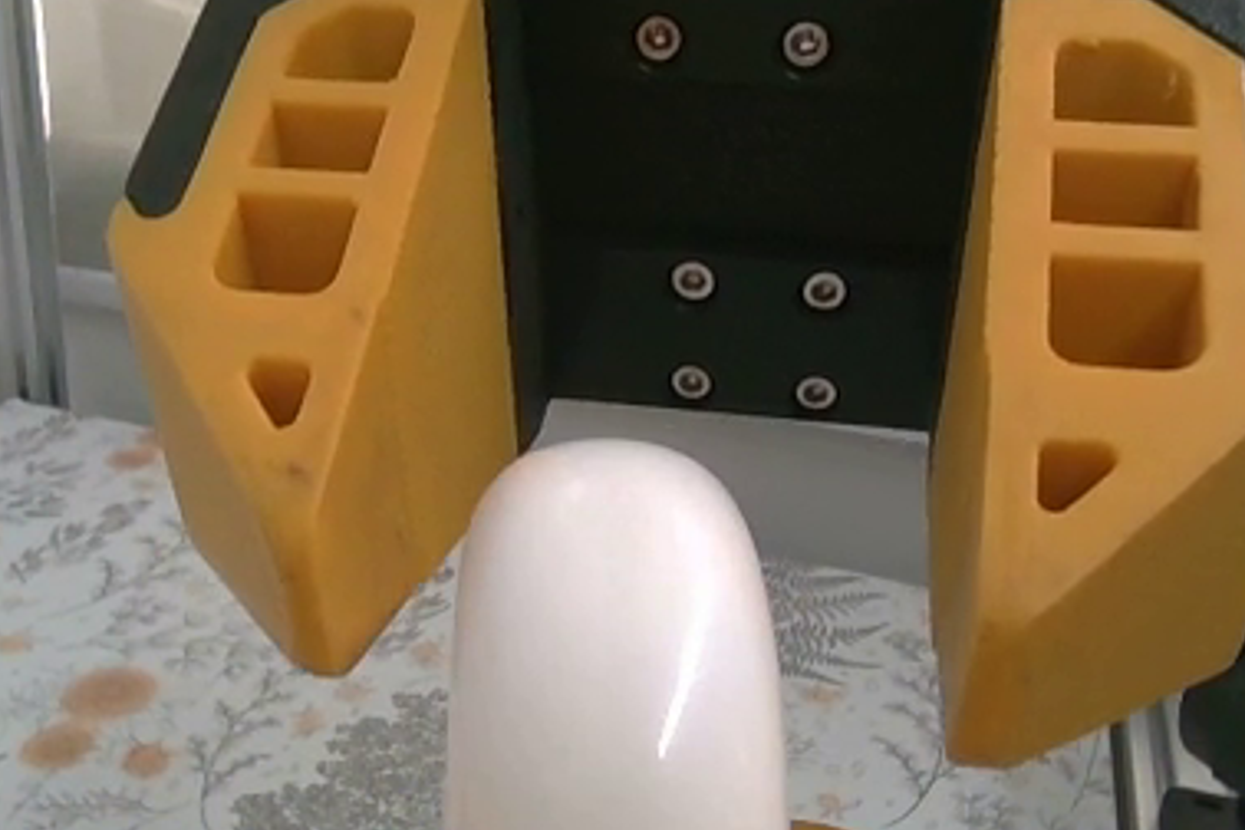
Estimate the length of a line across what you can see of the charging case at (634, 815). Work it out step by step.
True size ≈ 1.9 cm
Opposite edges: (442, 815), (785, 815)
Apparent size = 785 - 442 = 343 px
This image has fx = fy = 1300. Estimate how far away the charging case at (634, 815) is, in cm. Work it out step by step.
Distance from the camera = focal length * true size / apparent size = 1300 * 1.9 / 343 = 7.2 cm
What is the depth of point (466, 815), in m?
0.072
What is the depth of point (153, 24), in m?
0.867
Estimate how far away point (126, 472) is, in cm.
78.3
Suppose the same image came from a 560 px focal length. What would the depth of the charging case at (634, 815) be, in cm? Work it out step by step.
Distance from the camera = focal length * true size / apparent size = 560 * 1.9 / 343 = 3.1 cm
